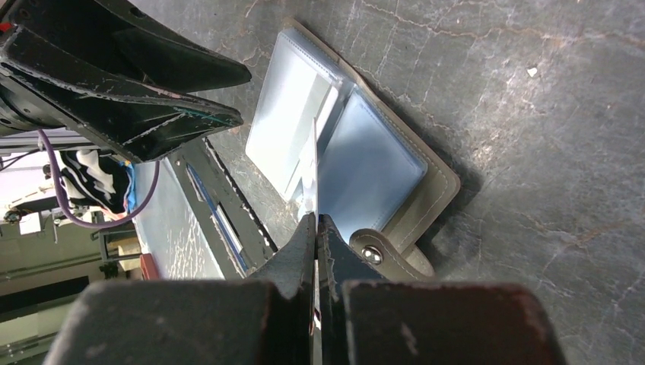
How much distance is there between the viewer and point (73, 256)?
15.443ft

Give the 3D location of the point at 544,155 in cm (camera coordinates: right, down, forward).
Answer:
(7.7, -1.0, 11.2)

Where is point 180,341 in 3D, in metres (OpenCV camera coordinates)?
(-0.013, 0.015, 0.030)

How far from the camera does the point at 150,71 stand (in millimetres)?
233

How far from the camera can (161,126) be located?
0.226m

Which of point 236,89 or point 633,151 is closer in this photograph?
point 633,151

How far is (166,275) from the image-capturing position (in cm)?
65.7

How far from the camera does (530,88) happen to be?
0.371 feet

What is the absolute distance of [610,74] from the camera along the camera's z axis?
0.096 m

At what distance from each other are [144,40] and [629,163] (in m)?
0.251

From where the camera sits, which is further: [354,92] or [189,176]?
[189,176]

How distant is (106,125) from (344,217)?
164mm

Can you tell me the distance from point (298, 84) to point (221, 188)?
202mm

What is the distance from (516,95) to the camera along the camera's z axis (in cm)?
11.7

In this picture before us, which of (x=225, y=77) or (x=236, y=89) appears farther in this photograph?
(x=236, y=89)

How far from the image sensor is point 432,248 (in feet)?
0.503

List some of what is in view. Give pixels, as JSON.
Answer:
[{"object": "snap strap", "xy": [374, 255]}]

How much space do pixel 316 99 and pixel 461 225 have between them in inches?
3.90
